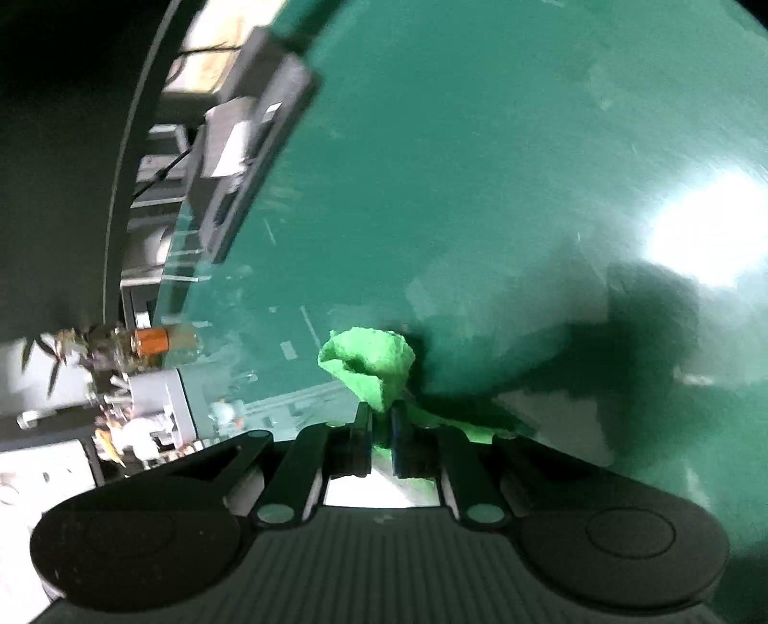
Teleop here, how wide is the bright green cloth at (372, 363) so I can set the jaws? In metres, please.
Probably around 0.027 m.
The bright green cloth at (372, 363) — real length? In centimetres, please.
About 4.0 cm.
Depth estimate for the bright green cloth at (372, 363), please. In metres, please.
It's roughly 0.145 m from the lens.
